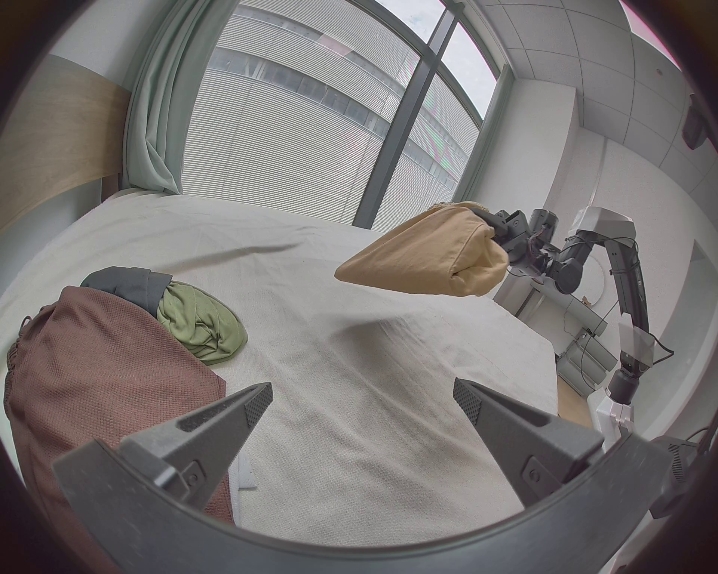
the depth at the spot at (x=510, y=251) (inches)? It's about 10.9 in away.
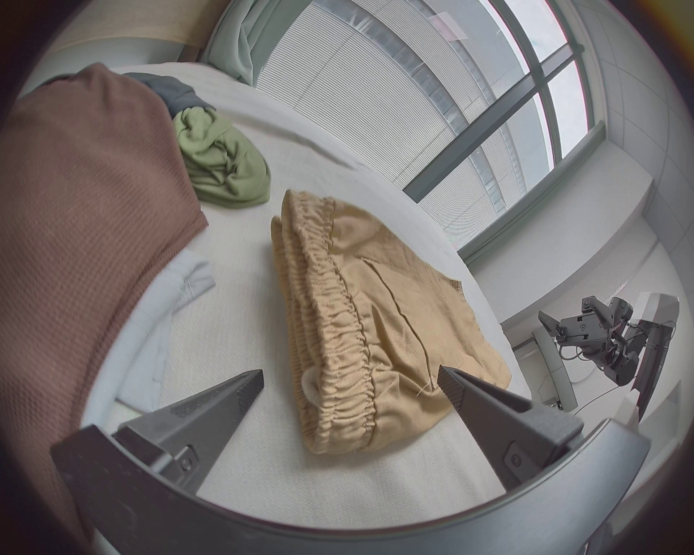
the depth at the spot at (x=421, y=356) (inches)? It's about 4.3 in away.
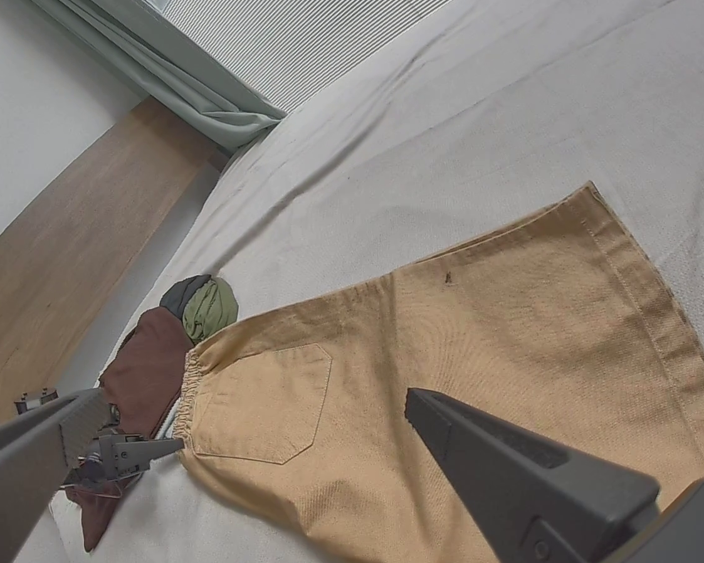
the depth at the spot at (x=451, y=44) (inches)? It's about 22.7 in away.
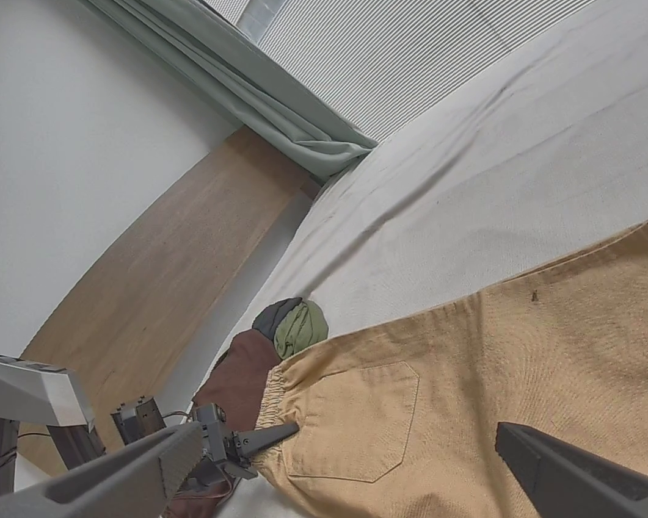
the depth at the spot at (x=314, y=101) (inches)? It's about 47.2 in away.
